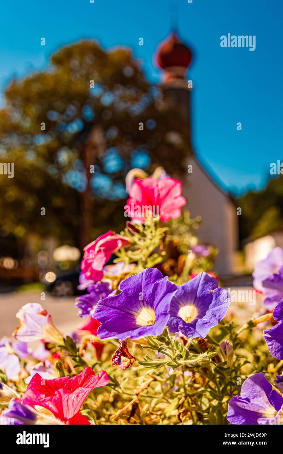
From the lens, the pink petunia flower near (64, 394) is about fifty-two centimetres away.
The estimated length of the purple petunia flower near (136, 307) is seven centimetres.
Based on the photo, the length of the pink petunia flower near (64, 394) is estimated at seven centimetres.
